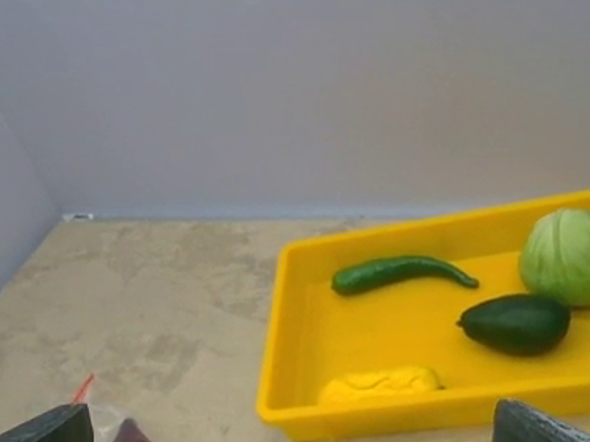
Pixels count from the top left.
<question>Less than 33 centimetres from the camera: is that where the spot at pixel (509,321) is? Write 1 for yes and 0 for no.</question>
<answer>0</answer>
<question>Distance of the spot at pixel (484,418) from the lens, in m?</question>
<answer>0.608</answer>
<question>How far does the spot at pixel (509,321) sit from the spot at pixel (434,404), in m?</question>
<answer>0.110</answer>
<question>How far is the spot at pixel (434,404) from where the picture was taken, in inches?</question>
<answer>23.6</answer>
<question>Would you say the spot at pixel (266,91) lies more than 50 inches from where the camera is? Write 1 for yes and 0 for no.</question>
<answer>0</answer>
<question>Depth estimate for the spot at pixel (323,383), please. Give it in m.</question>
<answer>0.706</answer>
